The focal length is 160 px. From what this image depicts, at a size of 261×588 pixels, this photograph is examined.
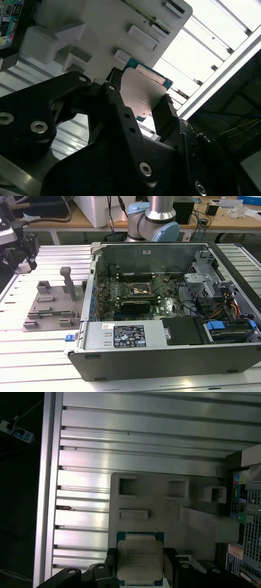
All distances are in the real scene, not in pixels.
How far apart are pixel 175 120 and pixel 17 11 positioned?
28.3 cm

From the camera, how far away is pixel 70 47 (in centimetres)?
29.0

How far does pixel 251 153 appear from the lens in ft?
3.653

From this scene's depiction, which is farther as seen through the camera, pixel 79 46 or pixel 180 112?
pixel 180 112

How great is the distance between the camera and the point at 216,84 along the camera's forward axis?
1.068 feet

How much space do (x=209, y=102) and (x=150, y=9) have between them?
1.109 metres

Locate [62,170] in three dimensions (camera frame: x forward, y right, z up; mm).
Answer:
(57, -24, -26)

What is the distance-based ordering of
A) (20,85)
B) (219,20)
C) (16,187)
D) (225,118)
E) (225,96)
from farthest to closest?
1. (225,118)
2. (225,96)
3. (20,85)
4. (219,20)
5. (16,187)

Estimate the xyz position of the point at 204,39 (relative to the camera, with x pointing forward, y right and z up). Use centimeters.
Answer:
(28.7, 13.3, 10.5)

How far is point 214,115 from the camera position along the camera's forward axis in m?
1.243

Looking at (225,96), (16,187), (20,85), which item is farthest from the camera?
(225,96)

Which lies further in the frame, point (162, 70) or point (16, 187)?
point (162, 70)

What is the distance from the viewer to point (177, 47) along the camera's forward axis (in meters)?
0.294

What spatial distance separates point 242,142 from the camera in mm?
1420

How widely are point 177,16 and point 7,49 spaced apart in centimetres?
28.8

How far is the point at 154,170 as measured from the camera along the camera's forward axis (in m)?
0.064

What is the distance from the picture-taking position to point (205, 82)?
325mm

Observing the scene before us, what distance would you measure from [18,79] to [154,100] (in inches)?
12.08

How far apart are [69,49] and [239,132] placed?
1532 mm

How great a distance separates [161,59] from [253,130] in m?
1.467

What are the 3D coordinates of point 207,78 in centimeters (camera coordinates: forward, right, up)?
(32.3, 15.2, 3.9)

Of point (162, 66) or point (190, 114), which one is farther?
point (190, 114)

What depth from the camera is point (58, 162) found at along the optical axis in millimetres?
62
